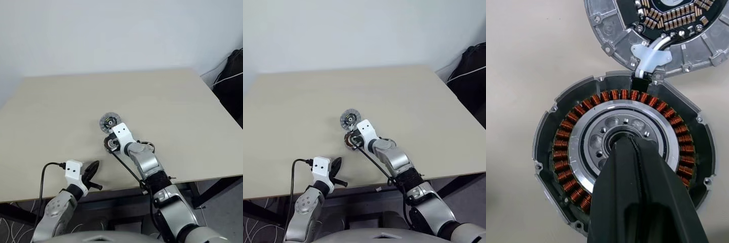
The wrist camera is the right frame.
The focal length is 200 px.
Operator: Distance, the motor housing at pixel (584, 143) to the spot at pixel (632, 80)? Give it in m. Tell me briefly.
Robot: Just about 0.047 meters.
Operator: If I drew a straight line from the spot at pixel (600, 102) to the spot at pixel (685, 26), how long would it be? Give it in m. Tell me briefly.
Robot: Roughly 0.064 meters.
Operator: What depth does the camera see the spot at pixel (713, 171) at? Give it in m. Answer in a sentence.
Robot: I'd say 0.104 meters.
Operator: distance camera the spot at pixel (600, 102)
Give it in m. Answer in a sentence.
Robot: It's 0.115 meters away.
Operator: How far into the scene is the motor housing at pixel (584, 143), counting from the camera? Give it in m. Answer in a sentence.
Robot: I'd estimate 0.108 meters.
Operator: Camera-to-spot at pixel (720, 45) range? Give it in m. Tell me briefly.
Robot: Somewhere near 0.111 meters.
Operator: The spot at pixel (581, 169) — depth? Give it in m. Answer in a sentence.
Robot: The depth is 0.104 meters.
